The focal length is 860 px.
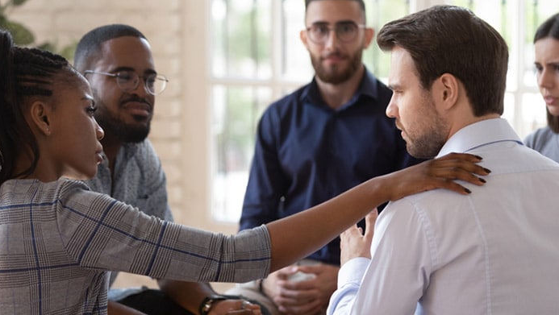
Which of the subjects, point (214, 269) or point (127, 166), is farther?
point (127, 166)

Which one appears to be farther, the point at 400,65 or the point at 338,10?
the point at 338,10

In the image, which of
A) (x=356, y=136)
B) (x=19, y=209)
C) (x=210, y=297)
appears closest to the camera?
(x=19, y=209)

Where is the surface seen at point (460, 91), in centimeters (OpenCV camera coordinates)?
(32, -12, 152)

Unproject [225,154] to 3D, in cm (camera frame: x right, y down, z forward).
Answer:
(-26, -2, 408)

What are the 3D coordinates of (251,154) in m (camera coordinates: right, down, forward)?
(-0.13, -0.02, 4.08)

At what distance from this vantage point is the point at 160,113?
12.9 feet

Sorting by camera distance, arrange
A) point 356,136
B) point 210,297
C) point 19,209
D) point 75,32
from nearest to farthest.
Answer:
point 19,209, point 210,297, point 356,136, point 75,32

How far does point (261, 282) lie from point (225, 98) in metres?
1.54

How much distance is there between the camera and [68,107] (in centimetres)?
155

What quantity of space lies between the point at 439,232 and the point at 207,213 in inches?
107

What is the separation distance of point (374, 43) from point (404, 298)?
2.52m

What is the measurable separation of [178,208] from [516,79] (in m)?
1.63

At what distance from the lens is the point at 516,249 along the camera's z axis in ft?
4.51

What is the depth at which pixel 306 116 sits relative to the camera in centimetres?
292

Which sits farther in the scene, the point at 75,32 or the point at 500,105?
the point at 75,32

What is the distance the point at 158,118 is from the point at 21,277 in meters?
2.55

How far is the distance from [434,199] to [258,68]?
8.65 feet

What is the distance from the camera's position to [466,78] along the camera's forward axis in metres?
1.50

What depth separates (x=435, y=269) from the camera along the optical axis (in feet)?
4.62

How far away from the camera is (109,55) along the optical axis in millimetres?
2250

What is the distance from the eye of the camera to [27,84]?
4.95ft

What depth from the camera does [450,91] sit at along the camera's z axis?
4.98ft
